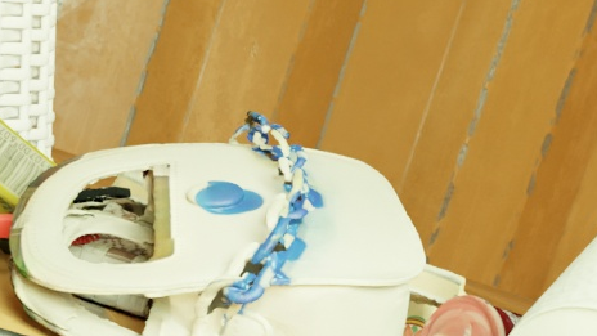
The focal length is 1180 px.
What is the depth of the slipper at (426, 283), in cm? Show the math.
Edges: (116, 184), (466, 292)
Actual size across the view: about 23.8 cm
Size in pixels = sqrt((466 - 116)^2 + (292 - 184)^2) = 366 px
Depth = focal length * actual size / size in pixels = 1180 * 23.8 / 366 = 76.7 cm
